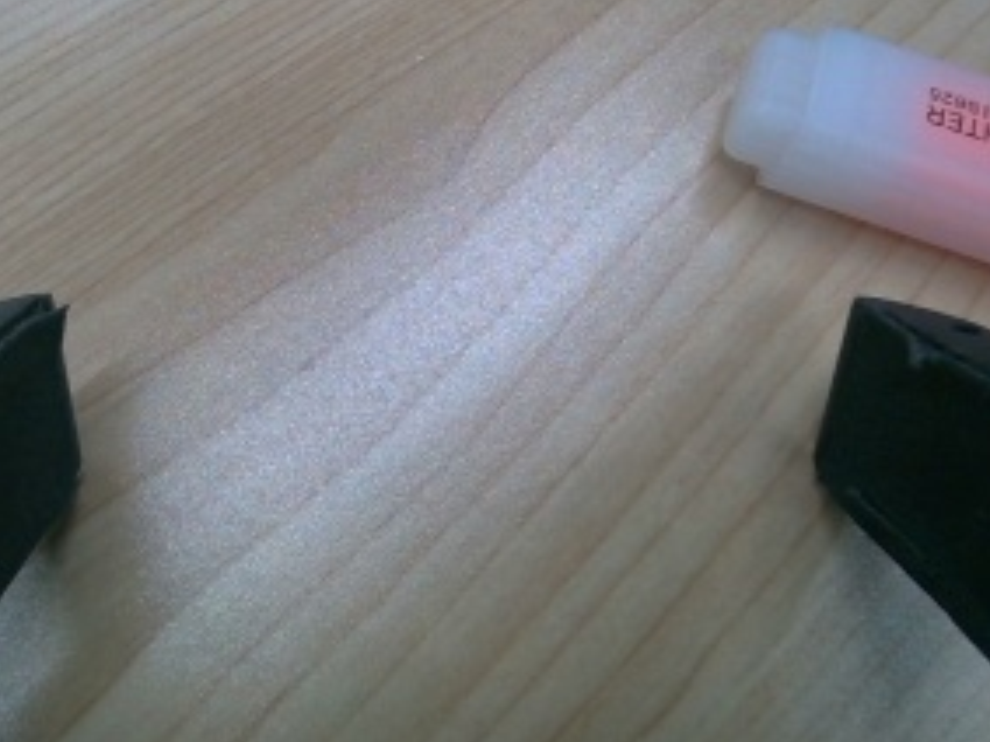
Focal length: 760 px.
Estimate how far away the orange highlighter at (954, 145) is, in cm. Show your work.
True span ~ 2.3 cm
Endpoints: (923, 241), (978, 75)
Apparent span = sqrt((978 - 923)**2 + (241 - 75)**2) = 175 px
Depth = focal length * true span / apparent span = 760 * 2.3 / 175 = 10.0 cm
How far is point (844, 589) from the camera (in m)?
0.091
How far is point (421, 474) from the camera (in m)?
0.095
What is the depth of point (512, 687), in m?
0.086
